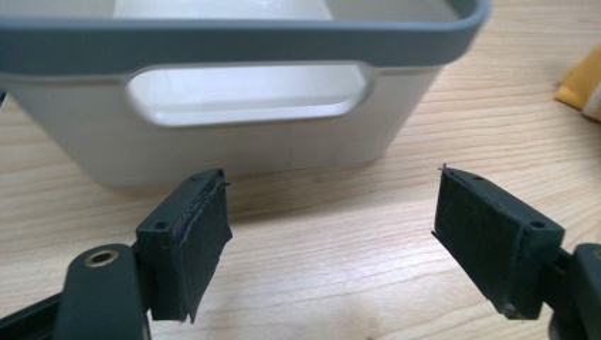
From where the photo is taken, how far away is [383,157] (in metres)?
0.19

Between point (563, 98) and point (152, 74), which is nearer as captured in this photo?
point (152, 74)

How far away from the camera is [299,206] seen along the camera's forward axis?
16.2cm

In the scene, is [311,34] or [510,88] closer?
[311,34]

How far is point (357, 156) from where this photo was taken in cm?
17.6

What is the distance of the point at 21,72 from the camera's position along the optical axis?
0.289 feet

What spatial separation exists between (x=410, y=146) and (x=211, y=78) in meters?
0.14

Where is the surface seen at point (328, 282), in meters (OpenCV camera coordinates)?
(0.012, 0.051, 0.140)

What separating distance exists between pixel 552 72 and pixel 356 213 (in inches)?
9.80

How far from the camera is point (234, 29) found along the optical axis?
8.8cm

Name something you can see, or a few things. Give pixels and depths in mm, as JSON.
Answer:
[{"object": "grey bin", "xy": [241, 85], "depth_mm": 211}]

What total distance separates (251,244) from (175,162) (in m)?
0.05

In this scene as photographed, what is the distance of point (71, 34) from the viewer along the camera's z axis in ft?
0.27

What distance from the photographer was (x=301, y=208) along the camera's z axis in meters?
0.16

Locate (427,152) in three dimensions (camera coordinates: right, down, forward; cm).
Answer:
(8.1, -1.1, 19.5)

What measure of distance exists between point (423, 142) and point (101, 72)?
0.581 ft

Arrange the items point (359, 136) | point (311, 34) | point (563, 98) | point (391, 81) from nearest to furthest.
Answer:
point (311, 34), point (391, 81), point (359, 136), point (563, 98)

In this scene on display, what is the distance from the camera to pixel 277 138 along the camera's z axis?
0.472 feet
